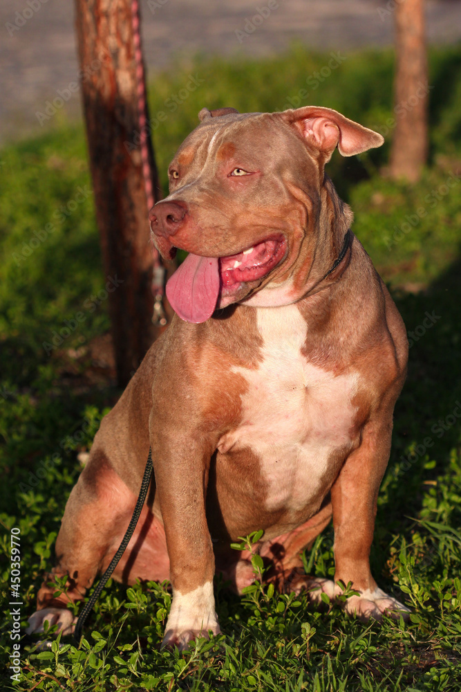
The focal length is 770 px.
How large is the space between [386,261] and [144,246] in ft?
10.2

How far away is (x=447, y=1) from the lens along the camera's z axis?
23094 mm

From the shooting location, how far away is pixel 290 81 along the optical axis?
1308 centimetres

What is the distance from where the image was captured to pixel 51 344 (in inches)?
260

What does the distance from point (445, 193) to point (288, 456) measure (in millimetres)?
6641

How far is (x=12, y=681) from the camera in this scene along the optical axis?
296 cm

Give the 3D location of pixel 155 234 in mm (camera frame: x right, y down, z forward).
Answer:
(-282, -419, 2914)

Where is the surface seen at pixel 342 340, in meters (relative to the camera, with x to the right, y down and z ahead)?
(0.45, -0.02, 3.09)

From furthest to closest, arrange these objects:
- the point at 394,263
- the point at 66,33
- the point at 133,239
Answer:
1. the point at 66,33
2. the point at 394,263
3. the point at 133,239

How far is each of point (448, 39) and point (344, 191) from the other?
28.8ft

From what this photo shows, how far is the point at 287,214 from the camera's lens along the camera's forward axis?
2918mm

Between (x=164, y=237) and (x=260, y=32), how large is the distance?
1833 centimetres

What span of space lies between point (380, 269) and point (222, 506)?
4.72 m

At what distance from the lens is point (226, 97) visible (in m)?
12.2

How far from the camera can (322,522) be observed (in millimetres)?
3764

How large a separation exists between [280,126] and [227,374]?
0.99 m

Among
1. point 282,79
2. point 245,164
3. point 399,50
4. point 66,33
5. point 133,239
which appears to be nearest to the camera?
point 245,164

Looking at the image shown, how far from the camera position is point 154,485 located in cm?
354

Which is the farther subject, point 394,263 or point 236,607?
point 394,263

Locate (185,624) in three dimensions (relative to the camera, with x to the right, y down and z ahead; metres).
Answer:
(-0.18, 1.12, 3.10)

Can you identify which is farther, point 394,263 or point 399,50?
point 399,50

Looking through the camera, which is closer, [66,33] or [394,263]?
[394,263]

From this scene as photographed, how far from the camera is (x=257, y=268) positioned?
2.93 metres
